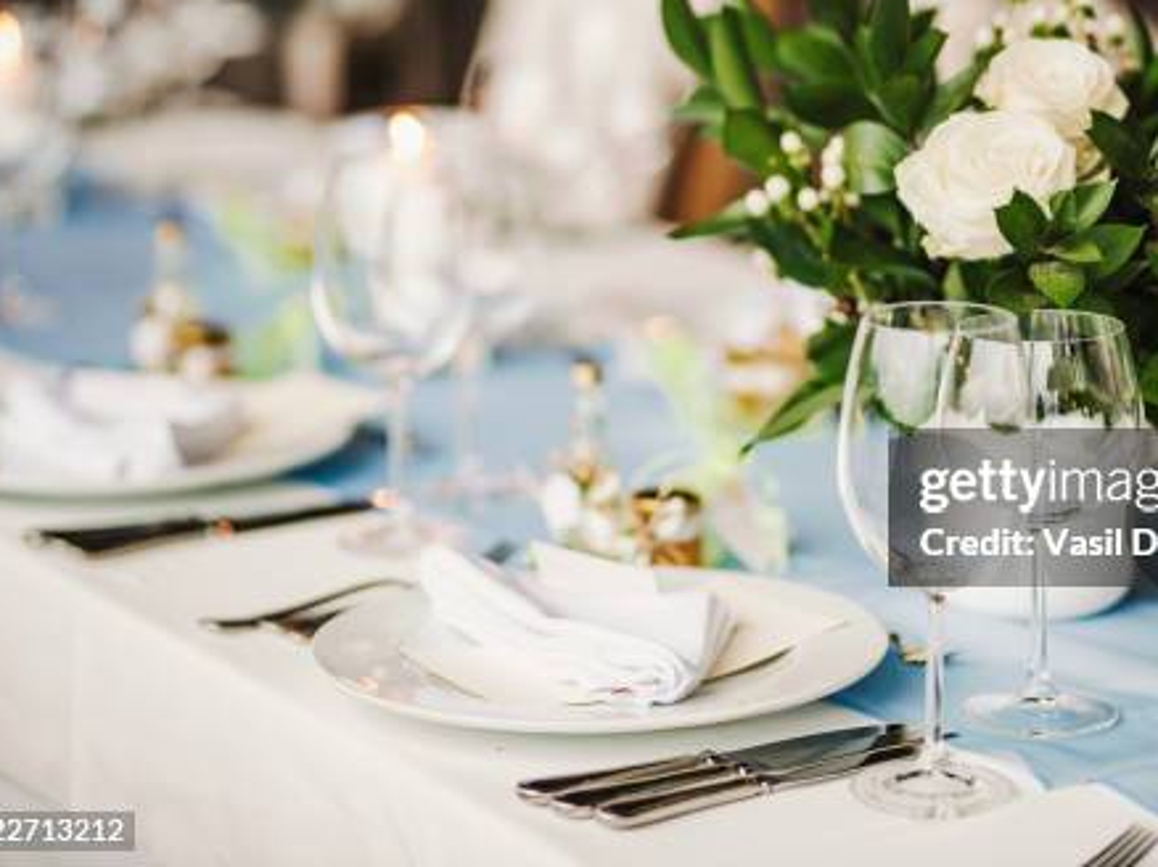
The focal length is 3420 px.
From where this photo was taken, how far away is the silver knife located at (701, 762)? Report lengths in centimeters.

153.9 centimeters.

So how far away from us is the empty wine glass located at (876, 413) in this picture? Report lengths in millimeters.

1492 millimeters.

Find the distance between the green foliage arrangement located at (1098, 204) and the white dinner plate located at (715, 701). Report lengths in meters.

0.300 meters.

